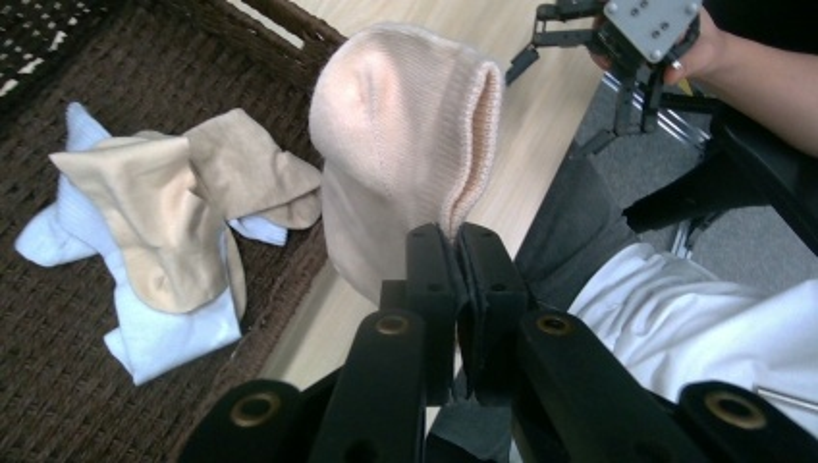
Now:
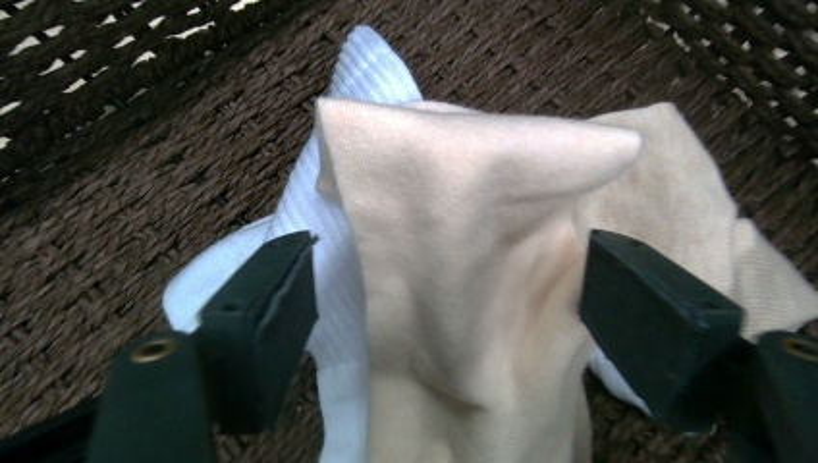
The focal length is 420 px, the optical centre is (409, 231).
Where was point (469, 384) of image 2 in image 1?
[151, 240]
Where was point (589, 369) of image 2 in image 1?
[236, 230]
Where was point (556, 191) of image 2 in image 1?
[159, 167]
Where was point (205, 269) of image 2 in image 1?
[33, 229]
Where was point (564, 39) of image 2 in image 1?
[202, 74]
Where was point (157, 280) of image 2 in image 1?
[9, 241]
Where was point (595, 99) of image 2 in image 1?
[224, 103]
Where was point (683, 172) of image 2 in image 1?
[247, 139]
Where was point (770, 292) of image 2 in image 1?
[297, 180]
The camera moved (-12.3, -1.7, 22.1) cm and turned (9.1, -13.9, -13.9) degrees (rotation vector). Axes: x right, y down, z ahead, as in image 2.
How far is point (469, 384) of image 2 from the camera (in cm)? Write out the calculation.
Match in image 1: (151, 240)
Lens distortion: small
Corrected for the turn = (151, 240) rotated by (-9.1, 13.9, 13.9) degrees = (271, 258)
Disparity in x = 271 - 469 = -198 px
Pixels from centre = 271 - 409 = -138 px
Depth = (focal length * move right - pixels from centre * move ahead) / disparity = (420 * (-12.3) - (-138) * 22.1) / (-198) = (-5166 - (-3049.8)) / (-198) = -2116.2 / (-198) = 10.7 cm
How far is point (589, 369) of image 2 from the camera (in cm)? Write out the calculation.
Match in image 1: (236, 230)
Lens distortion: small
Corrected for the turn = (236, 230) rotated by (-9.1, 13.9, 13.9) degrees = (342, 267)
Disparity in x = 342 - 589 = -247 px
Pixels from centre = 342 - 409 = -67 px
Depth = (focal length * move right - pixels from centre * move ahead) / disparity = (420 * (-12.3) - (-67) * 22.1) / (-247) = (-5166 - (-1480.7)) / (-247) = -3685.3 / (-247) = 14.9 cm
